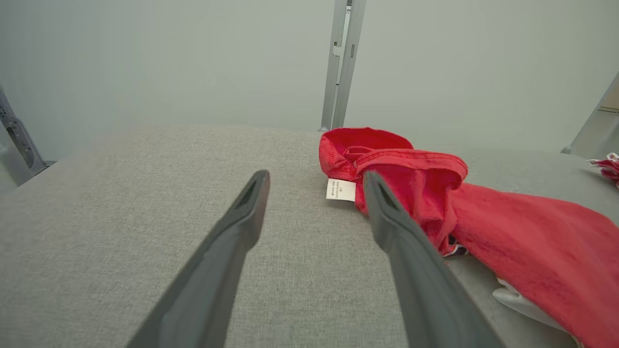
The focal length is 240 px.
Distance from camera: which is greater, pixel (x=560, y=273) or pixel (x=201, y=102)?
pixel (x=201, y=102)
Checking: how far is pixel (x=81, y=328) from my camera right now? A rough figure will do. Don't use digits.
fifteen centimetres
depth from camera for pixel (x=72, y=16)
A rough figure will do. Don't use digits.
fifty-eight centimetres
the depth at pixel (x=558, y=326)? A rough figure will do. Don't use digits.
seventeen centimetres
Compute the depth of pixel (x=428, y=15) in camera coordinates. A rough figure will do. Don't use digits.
sixty-four centimetres
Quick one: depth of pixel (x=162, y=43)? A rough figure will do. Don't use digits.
sixty-four centimetres
